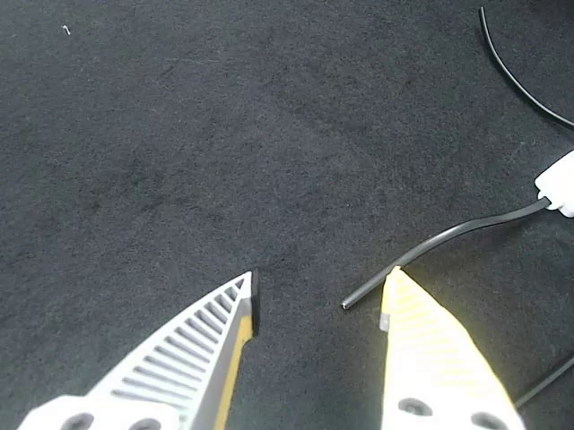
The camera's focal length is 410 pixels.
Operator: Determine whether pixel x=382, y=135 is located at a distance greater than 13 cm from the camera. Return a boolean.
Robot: true
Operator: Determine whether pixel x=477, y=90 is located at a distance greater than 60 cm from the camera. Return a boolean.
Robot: false
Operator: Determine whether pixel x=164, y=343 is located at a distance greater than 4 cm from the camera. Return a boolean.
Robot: true
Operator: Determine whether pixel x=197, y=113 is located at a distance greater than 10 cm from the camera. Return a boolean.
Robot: true
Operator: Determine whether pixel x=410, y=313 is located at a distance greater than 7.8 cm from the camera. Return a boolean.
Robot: true
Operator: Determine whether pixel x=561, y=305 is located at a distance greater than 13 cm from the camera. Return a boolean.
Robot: true
